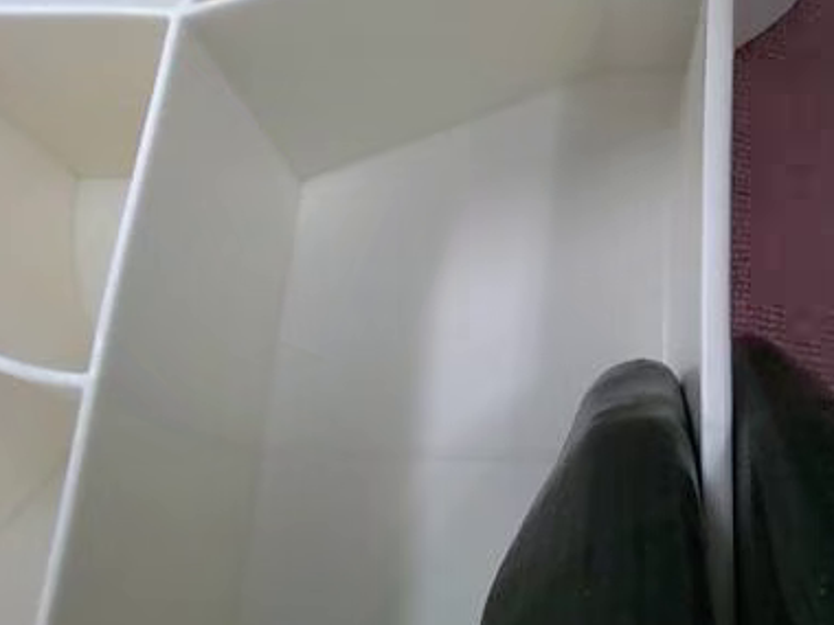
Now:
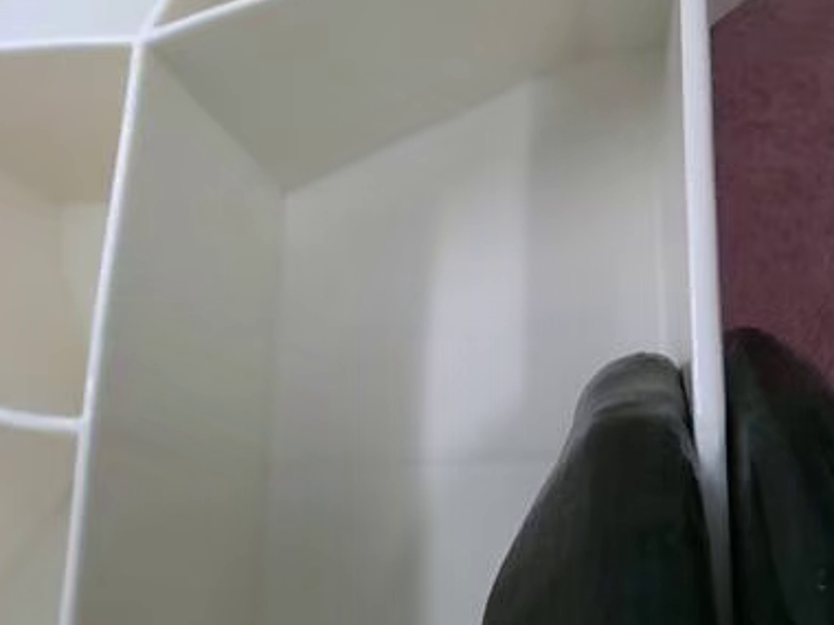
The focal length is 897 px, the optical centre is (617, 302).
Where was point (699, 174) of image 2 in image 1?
moved
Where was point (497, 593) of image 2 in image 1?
on the gripper
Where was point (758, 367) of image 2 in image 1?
on the gripper
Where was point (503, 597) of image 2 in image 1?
on the gripper
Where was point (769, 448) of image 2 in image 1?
on the gripper
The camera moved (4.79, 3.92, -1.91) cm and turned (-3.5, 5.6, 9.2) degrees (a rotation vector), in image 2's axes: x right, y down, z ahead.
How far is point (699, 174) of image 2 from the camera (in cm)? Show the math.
Same point in image 1: it moved, so can't triangulate
Depth by eye ≈ 8.6 cm
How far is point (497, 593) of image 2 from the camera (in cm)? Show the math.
Same point in image 1: it moves with the camera, so can't triangulate
Depth by eye ≈ 6.8 cm
